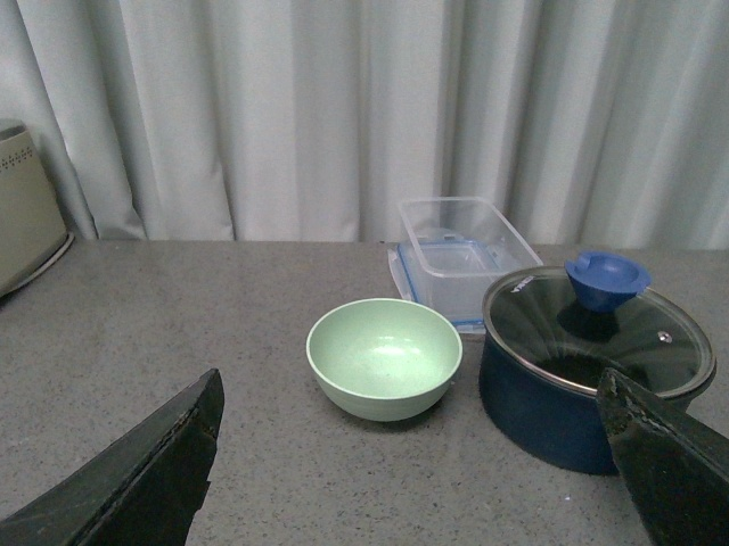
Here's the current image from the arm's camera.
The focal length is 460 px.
[request] The surface at 87,439 is how far from the camera in millimetres?
[reply] The depth is 384 mm.
[request] depth from camera for the green bowl near 386,356
Give it in millimetres.
[reply] It's about 456 mm away.
[request] Using depth, how far is the surface at 606,182 from the green bowl near 386,356 in millimetres?
[reply] Roughly 478 mm.
[request] What's the as-the-crow-flies distance from the surface at 598,254 to the surface at 87,439 in millimetres?
[reply] I'd say 452 mm.
[request] the depth at the surface at 598,254 in millimetres?
[reply] Somewhere near 359 mm.
